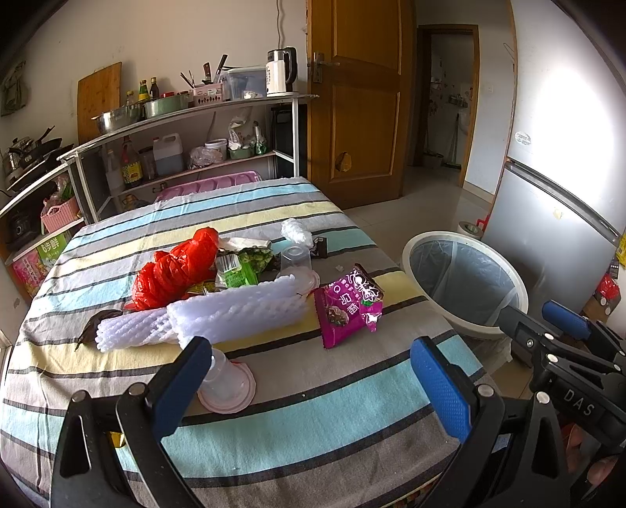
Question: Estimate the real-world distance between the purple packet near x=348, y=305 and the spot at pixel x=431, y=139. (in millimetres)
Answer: 3385 mm

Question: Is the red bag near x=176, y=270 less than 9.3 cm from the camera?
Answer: nope

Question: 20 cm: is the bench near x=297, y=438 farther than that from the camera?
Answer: nope

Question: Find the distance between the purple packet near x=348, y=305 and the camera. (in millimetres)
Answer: 196 mm

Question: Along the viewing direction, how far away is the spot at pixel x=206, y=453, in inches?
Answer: 4.6 in

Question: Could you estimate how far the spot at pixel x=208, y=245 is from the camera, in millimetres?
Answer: 203 mm

